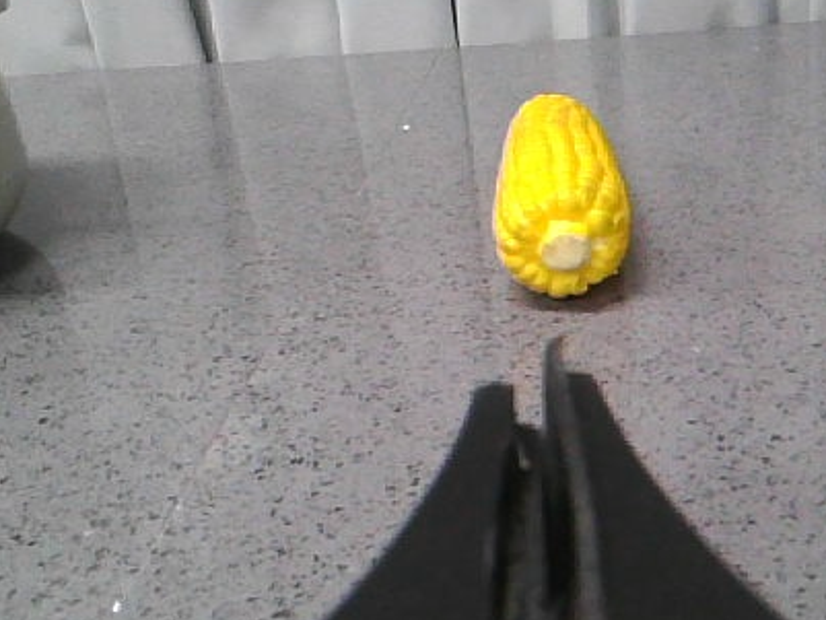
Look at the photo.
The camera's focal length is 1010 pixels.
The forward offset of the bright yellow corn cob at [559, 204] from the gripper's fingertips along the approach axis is 23.4cm.
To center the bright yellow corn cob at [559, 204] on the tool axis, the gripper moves 0.9cm to the right and 6.3cm down.
